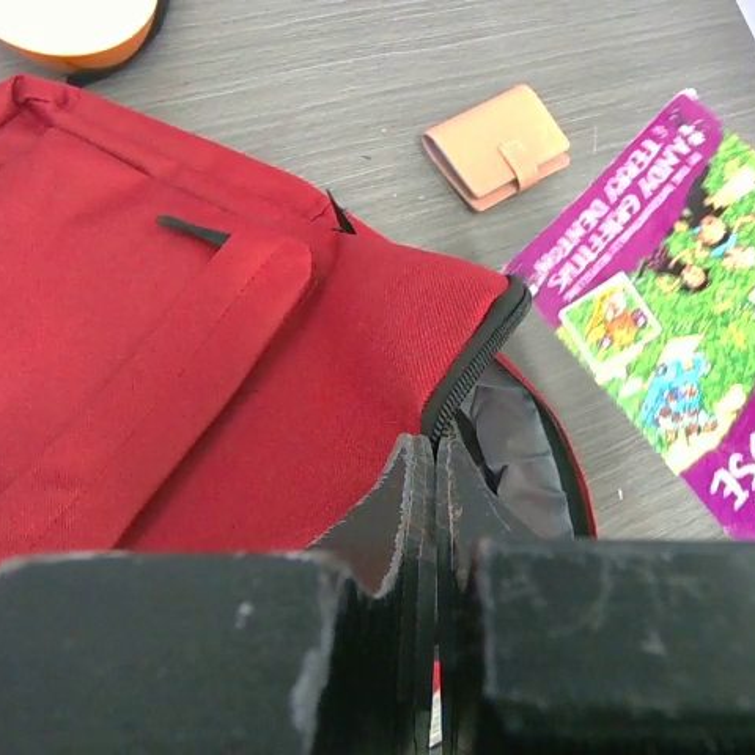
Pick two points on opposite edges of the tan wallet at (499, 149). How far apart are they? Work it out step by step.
Real size ~ 7.9 cm
Edge pixels: (476, 106), (521, 191)
Apparent size = sqrt((521 - 476)**2 + (191 - 106)**2) = 96 px
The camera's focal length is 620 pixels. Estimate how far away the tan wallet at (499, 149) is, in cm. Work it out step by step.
Depth = focal length * real size / apparent size = 620 * 7.9 / 96 = 51.0 cm
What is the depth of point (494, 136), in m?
0.49
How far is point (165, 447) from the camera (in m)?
0.33
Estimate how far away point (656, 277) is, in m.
0.30
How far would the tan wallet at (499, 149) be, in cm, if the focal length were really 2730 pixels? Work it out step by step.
Depth = focal length * real size / apparent size = 2730 * 7.9 / 96 = 224.7 cm
